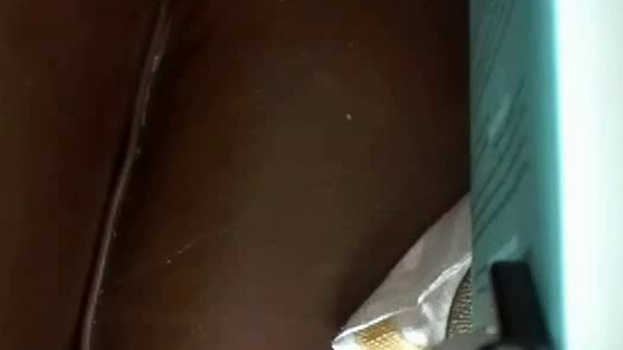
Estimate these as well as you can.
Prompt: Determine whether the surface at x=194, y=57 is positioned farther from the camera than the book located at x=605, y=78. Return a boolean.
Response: true

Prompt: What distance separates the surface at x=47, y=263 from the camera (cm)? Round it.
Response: 37 centimeters

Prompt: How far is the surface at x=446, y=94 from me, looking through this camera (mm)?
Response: 440 millimeters

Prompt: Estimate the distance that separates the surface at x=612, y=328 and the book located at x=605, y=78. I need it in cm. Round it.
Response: 4 centimeters

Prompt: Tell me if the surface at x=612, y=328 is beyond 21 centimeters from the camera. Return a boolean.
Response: false

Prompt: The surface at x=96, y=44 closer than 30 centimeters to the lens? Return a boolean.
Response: false

